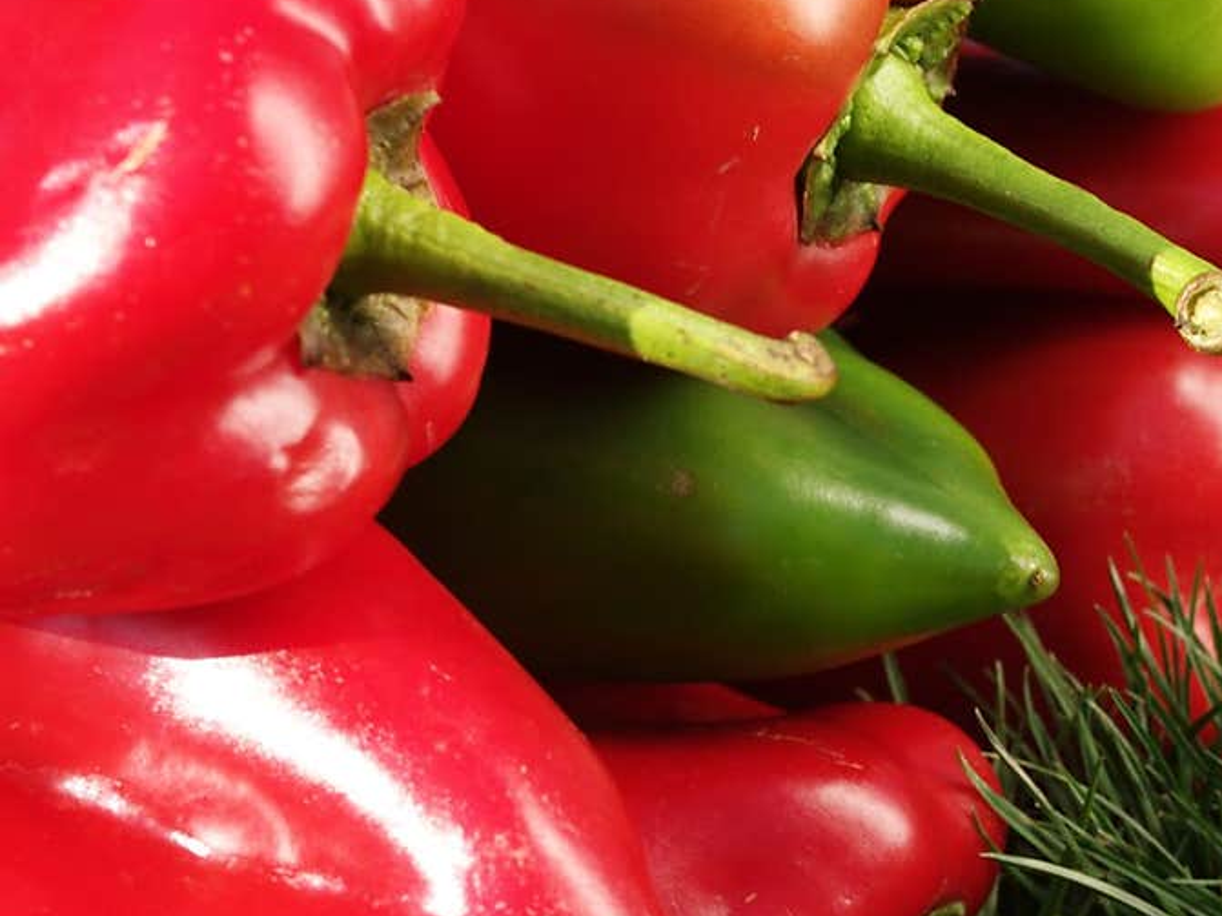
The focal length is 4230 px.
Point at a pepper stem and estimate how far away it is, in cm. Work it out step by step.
Location: (563, 299)
Opposite edges: (350, 232), (831, 385)
Size in the image = sqrt((831 - 350)^2 + (385 - 232)^2) = 505 px
Physical size: about 5.4 cm
Depth = focal length * physical size / size in the image = 4230 * 5.4 / 505 = 45.2 cm
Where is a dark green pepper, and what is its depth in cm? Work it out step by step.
Location: (712, 521)
Opposite edges: (394, 501), (1046, 547)
Size in the image = sqrt((1046 - 394)^2 + (547 - 501)^2) = 654 px
Physical size: about 8.4 cm
Depth = focal length * physical size / size in the image = 4230 * 8.4 / 654 = 54.3 cm
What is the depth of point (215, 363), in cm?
44.5
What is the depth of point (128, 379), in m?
0.443
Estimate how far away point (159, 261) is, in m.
0.439
